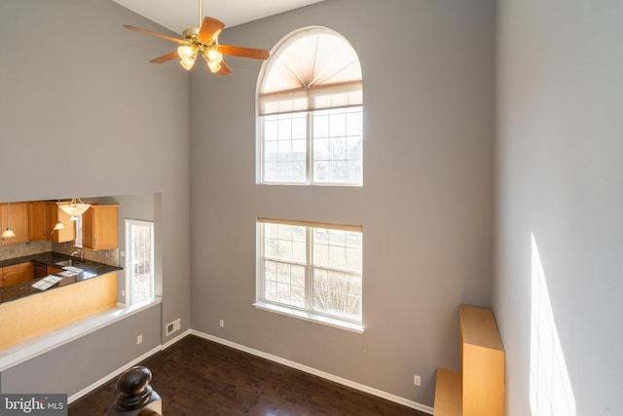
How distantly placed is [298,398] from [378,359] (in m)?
1.09

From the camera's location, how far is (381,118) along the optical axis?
350 cm

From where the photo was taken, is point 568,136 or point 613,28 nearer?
point 613,28

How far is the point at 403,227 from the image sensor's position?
3.45 metres

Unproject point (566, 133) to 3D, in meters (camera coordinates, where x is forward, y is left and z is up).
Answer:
(1.14, -0.98, 0.29)

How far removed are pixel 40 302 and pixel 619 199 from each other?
6.77 meters

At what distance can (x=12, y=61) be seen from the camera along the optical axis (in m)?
2.91

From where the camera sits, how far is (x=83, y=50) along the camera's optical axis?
3.47 meters

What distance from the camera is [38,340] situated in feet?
15.6

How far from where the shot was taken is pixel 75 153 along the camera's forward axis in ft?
11.4

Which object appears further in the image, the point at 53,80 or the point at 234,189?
the point at 234,189

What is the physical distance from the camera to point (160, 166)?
447 centimetres

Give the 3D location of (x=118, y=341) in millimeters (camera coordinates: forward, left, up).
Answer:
(4023, 2647, -1827)

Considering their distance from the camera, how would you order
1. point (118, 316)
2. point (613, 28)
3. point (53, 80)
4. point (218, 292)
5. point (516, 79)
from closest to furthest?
point (613, 28) < point (516, 79) < point (53, 80) < point (118, 316) < point (218, 292)

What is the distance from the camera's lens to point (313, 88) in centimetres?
392

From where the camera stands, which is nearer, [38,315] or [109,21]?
[109,21]

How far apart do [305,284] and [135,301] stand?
13.0 feet

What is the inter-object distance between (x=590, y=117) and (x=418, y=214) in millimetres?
2499

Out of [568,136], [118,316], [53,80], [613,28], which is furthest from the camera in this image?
[118,316]

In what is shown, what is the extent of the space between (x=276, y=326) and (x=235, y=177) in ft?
7.56

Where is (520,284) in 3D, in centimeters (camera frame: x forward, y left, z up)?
(183, -130, -48)

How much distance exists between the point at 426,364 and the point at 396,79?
331cm

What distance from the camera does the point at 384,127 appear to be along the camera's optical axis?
3.50 meters
